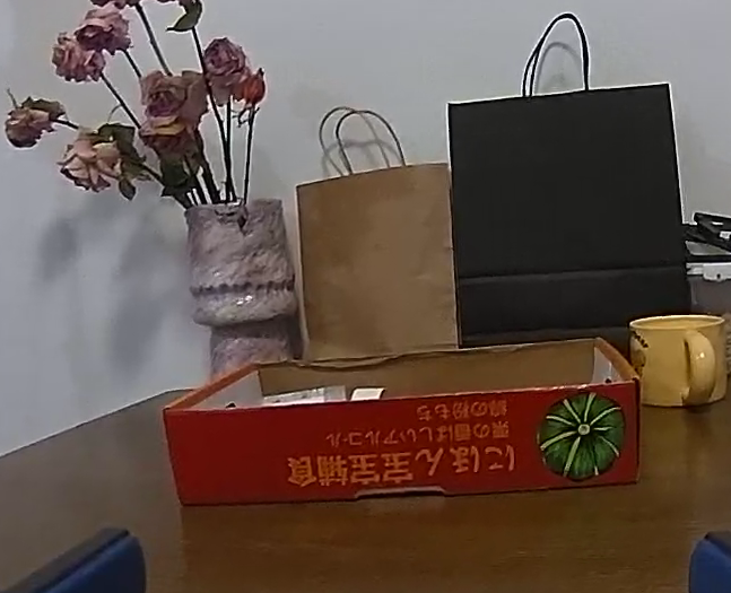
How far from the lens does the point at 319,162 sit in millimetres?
1085

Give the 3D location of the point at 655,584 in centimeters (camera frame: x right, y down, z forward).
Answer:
(14.0, 13.9, 37.3)

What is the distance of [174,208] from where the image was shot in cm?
115.7

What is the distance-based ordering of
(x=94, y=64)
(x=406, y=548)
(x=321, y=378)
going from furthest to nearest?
(x=94, y=64), (x=321, y=378), (x=406, y=548)

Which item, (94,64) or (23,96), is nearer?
(94,64)

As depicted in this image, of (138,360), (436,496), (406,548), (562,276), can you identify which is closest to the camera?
(406,548)

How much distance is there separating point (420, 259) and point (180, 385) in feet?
1.381

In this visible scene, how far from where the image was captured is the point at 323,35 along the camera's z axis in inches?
42.06

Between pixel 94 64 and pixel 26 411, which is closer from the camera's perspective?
pixel 94 64

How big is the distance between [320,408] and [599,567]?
0.223 metres

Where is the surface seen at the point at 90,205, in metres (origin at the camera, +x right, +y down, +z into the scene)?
(-0.408, -0.138, 1.200)

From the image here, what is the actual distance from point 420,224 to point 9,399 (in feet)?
2.469

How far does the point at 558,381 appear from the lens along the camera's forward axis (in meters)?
0.745

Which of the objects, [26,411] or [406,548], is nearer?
[406,548]

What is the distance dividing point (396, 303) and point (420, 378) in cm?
22.7

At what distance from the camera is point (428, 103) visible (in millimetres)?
1036

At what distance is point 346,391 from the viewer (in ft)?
2.427

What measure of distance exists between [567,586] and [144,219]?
925 mm

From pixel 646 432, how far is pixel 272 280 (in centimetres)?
51.1

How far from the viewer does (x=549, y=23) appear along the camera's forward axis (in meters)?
0.981

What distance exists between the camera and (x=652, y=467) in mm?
568

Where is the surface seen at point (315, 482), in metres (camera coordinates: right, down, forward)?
(-0.035, 0.127, 0.564)

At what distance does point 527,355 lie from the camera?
75.1 cm
